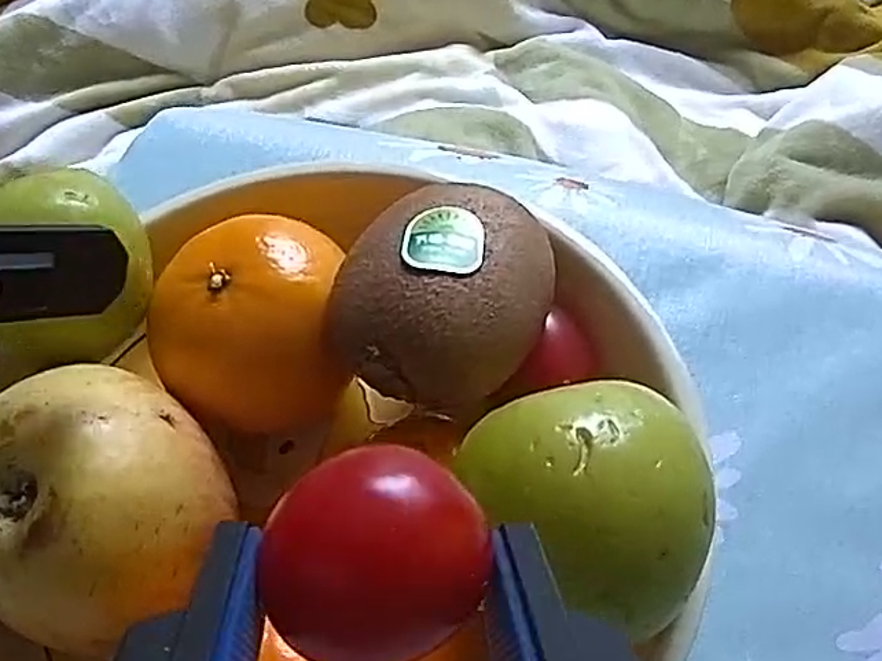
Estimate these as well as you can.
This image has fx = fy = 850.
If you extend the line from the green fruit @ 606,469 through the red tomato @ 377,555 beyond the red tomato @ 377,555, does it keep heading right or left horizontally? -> left
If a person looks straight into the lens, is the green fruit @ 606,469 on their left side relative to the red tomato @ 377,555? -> yes
